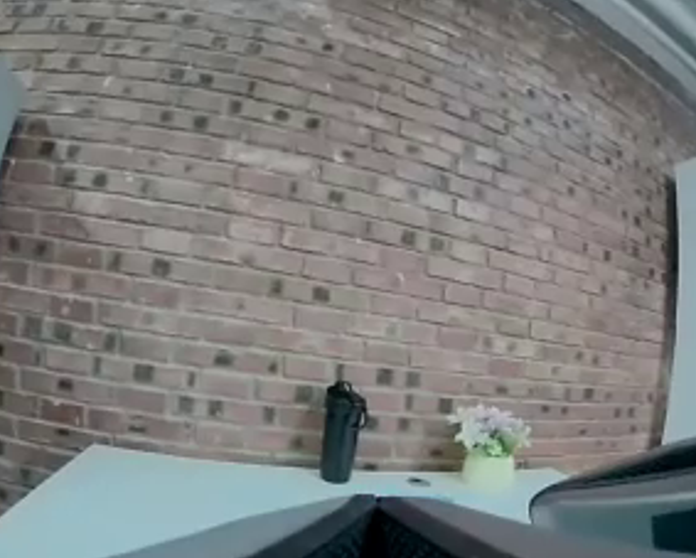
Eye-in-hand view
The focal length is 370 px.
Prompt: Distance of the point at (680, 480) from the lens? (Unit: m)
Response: 0.09 metres.

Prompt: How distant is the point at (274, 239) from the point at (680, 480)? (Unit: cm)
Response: 80 centimetres.

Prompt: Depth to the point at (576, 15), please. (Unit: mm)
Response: 1214 millimetres.

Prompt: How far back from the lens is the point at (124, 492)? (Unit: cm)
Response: 50 centimetres.

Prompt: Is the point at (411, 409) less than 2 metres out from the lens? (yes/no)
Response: Yes.

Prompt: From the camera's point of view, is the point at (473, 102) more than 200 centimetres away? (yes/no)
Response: No.

